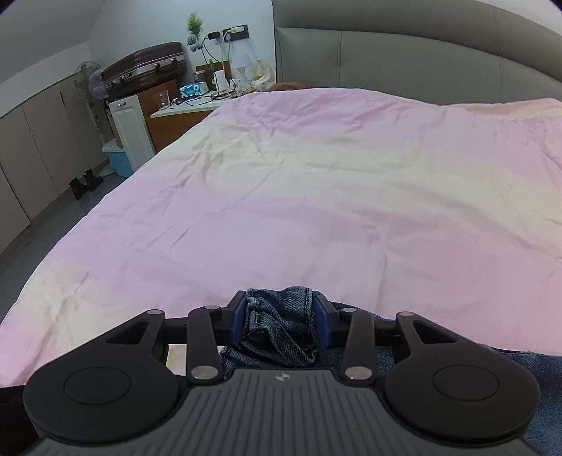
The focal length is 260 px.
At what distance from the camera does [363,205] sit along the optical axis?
36.3 cm

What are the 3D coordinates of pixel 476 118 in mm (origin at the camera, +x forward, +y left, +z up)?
(521, -541, 321)

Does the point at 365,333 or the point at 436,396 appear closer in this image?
the point at 436,396

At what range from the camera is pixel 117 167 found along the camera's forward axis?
82.53 inches

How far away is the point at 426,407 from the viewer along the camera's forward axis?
0.043m

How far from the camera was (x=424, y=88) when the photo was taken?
2.443ft

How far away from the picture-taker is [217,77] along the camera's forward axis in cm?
132.9

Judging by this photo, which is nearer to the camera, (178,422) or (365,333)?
(178,422)

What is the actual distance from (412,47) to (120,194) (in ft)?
3.514

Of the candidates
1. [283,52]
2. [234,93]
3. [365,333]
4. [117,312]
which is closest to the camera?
[365,333]

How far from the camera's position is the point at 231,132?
57.0 cm

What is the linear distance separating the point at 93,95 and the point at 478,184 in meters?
2.973

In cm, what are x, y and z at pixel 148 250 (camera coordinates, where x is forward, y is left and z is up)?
(32.8, 18.9, -2.5)

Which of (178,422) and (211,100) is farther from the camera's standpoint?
(211,100)

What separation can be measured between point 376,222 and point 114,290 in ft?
1.192

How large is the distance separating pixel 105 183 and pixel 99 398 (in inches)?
109.70

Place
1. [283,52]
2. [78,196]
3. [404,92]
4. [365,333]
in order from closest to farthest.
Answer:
1. [365,333]
2. [404,92]
3. [283,52]
4. [78,196]

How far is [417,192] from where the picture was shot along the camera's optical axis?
0.367 meters

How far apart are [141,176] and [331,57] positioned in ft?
2.923

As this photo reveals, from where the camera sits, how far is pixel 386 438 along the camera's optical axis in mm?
38

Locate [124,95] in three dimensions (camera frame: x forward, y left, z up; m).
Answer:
(1.316, 1.072, 0.927)

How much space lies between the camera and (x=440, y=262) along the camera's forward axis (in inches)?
11.04

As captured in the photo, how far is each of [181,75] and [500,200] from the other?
185.3cm
